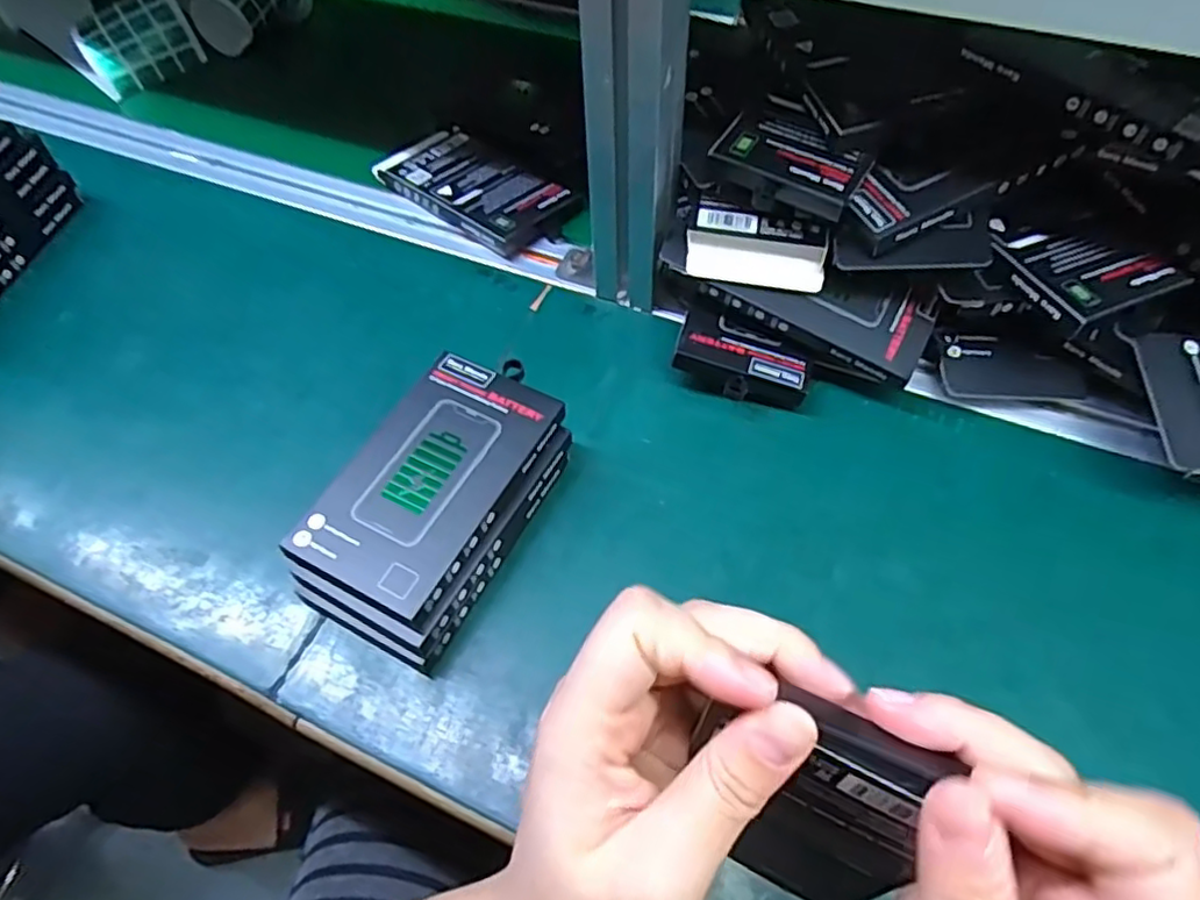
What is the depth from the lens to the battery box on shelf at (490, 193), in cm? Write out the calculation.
Opposite edges: (400, 150), (556, 232)
Physical span across the line of sight ~ 13.0 cm
Span in the image = sqrt((556 - 400)**2 + (232 - 150)**2) = 176 px
Focal length ~ 710 px
Depth = focal length * physical span / span in the image = 710 * 13.0 / 176 = 52.4 cm
